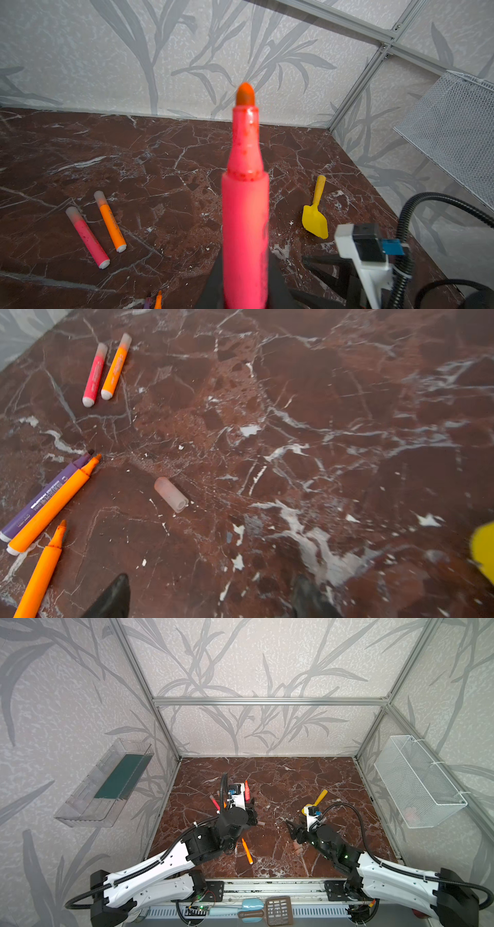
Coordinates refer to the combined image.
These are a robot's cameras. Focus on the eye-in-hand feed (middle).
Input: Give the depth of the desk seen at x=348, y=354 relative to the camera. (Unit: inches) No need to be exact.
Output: 11 in or so.
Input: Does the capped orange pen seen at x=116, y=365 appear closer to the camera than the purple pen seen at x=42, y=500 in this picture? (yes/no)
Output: No.
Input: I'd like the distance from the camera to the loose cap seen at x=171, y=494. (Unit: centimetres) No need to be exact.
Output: The camera is 21 cm from the loose cap seen at x=171, y=494.
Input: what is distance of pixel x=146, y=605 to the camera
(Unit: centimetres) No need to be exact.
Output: Roughly 18 cm.
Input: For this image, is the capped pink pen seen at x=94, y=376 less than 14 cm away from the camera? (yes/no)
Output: No.
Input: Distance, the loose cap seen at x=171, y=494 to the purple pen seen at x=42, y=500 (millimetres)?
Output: It comes to 152 mm.
